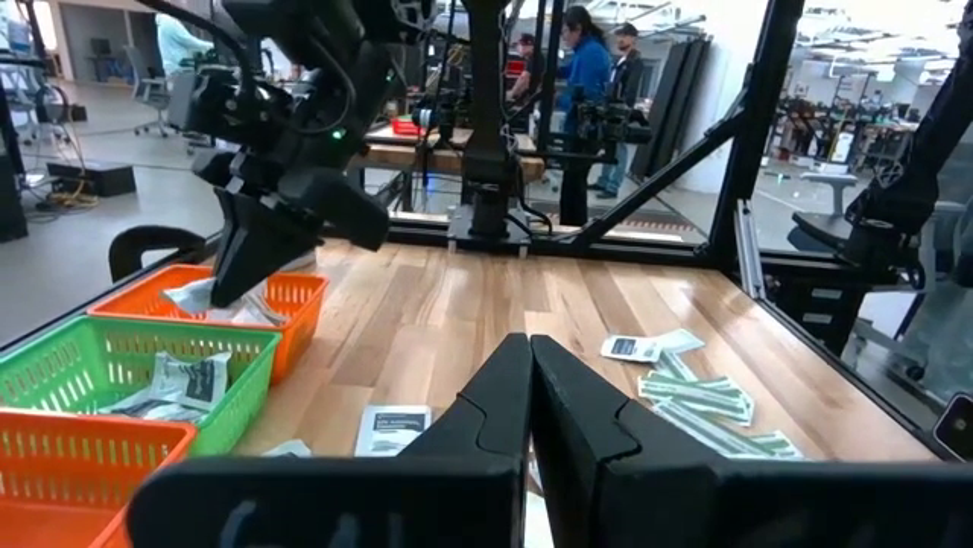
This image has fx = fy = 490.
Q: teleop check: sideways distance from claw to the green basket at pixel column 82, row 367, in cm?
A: left 31.6
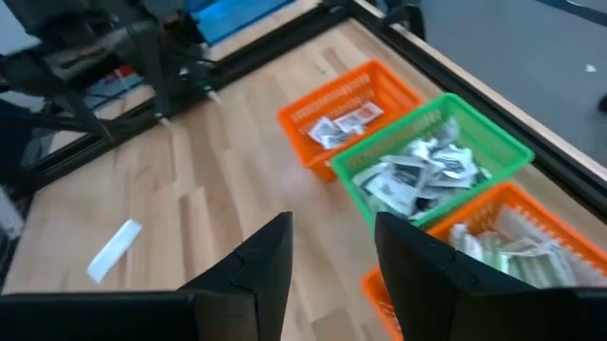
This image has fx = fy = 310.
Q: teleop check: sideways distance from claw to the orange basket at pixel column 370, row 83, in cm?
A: right 7.2
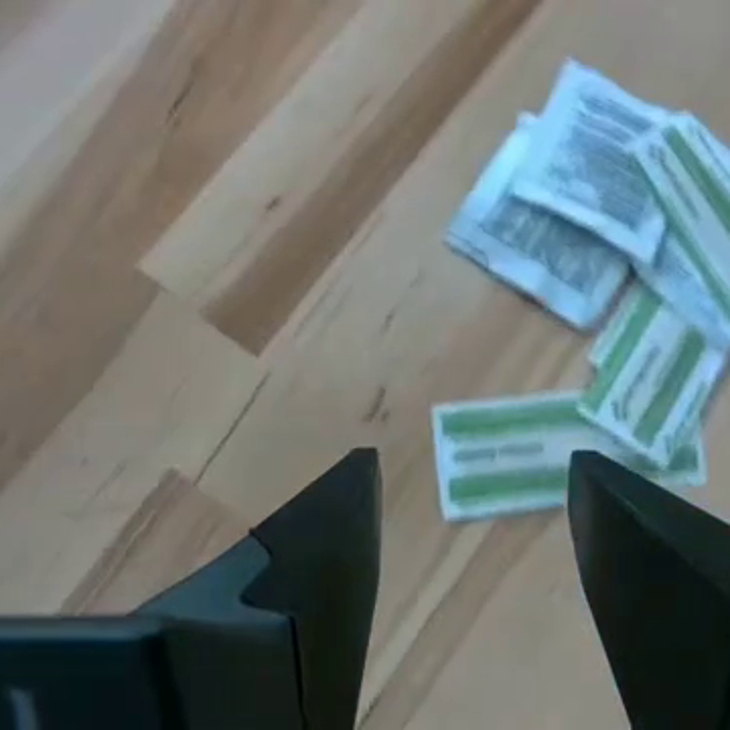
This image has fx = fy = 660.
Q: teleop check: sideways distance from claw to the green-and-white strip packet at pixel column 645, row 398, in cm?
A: right 6.1
